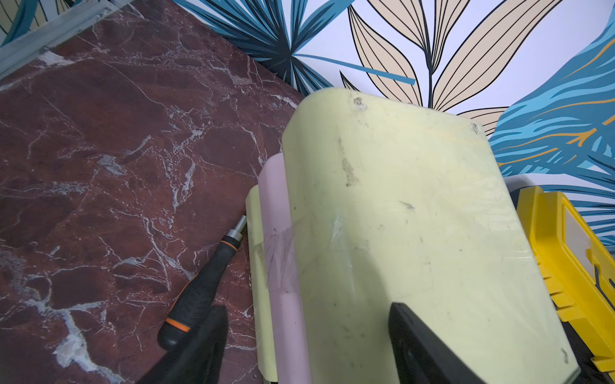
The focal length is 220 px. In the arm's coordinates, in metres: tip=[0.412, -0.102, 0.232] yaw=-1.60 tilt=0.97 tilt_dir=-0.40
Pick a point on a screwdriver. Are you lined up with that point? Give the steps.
Screwdriver: at (191, 307)
Spot straight below the gripper: (226, 298)
Offset right in the picture ≈ -0.040 m
Offset up in the picture ≈ -0.007 m
Picture right, in the arm's axes = (cos(yaw), sin(yaw)) = (cos(-1.60), sin(-1.60)) = (-0.029, -1.000)
Picture up, in the arm's axes = (-sin(yaw), cos(yaw)) = (1.000, -0.029)
Move = offset right * picture right + offset up * picture up = -0.040 * (-0.029, -1.000) + (-0.007) * (1.000, -0.029) = (-0.006, 0.040) m
Goal = tip + move = (0.412, -0.102) + (-0.006, 0.040) = (0.406, -0.062) m
Distance to move = sqrt((-0.006)^2 + 0.040^2) = 0.040 m
Lined up (within 0.02 m)? 0.040 >= 0.02, so no
